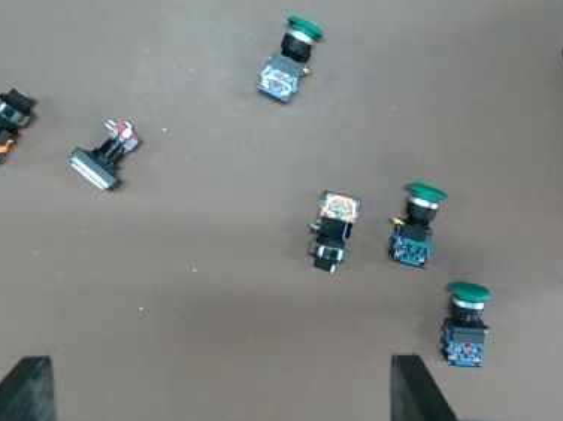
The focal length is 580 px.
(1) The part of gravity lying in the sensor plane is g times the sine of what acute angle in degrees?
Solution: 7
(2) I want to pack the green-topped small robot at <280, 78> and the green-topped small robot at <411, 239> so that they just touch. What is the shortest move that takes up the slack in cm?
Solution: 14.3
